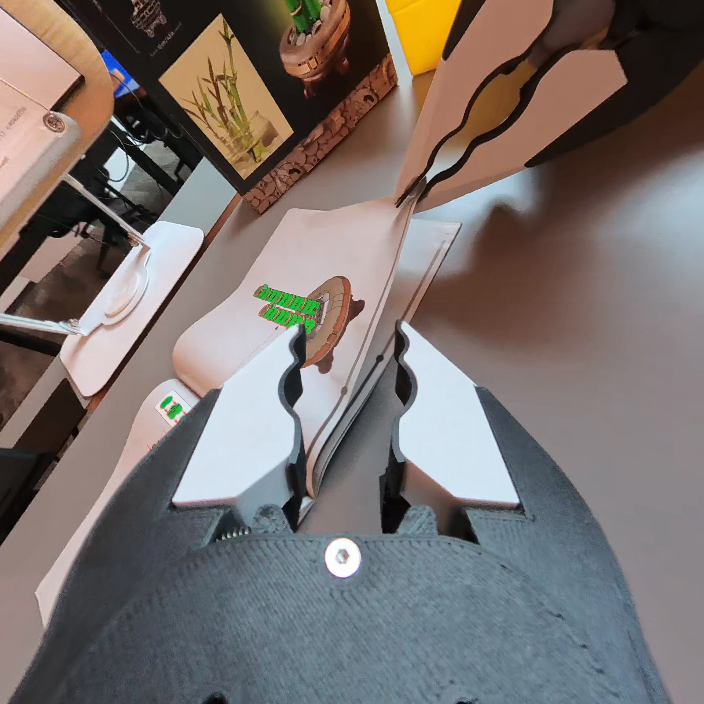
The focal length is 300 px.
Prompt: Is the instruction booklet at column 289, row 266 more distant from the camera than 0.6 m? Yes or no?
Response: No.

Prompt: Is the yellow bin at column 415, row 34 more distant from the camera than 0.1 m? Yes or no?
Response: Yes.

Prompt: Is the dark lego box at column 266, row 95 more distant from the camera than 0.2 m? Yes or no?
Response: Yes.

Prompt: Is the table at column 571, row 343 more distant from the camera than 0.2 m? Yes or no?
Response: No.

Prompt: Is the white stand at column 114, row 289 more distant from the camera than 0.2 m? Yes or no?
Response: Yes.

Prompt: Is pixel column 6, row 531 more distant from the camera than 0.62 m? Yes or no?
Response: No.

